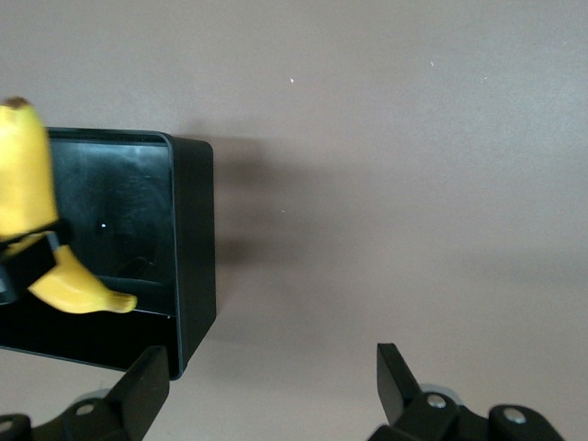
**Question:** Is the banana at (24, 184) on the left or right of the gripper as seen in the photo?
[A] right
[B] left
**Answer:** B

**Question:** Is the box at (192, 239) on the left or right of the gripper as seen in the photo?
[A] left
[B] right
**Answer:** A

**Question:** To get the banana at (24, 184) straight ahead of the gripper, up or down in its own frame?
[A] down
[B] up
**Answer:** B

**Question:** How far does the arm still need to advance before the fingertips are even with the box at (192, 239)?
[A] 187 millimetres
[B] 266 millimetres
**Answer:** A

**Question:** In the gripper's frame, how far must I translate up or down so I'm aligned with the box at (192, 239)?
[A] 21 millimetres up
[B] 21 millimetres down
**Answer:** A

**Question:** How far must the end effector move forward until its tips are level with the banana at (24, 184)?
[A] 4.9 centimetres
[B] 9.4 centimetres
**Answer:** B

